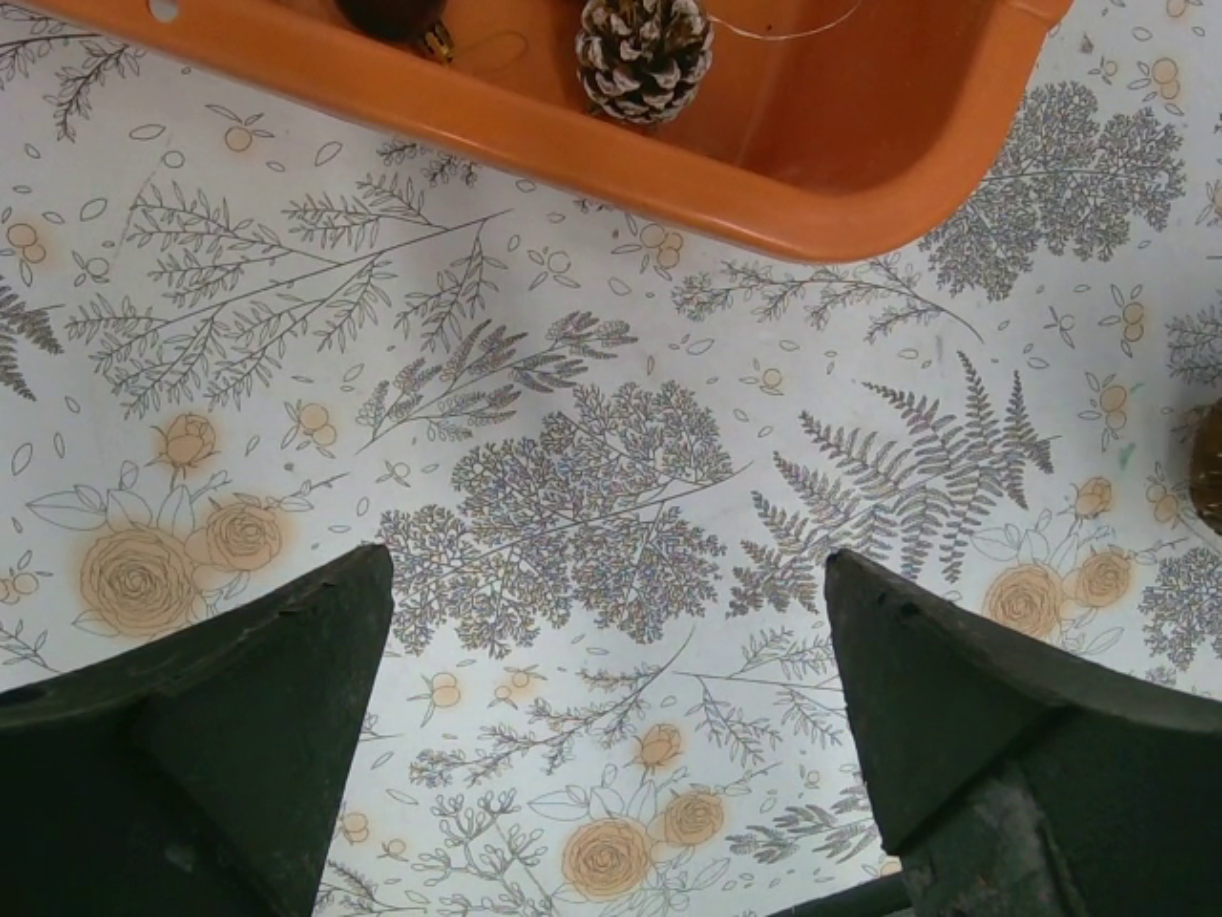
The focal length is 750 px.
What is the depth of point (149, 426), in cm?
26.4
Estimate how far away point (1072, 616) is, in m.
0.34
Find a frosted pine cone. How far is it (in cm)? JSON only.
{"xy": [646, 52], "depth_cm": 22.7}
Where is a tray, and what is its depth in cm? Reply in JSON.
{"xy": [571, 142], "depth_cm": 16.8}
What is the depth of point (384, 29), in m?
0.23
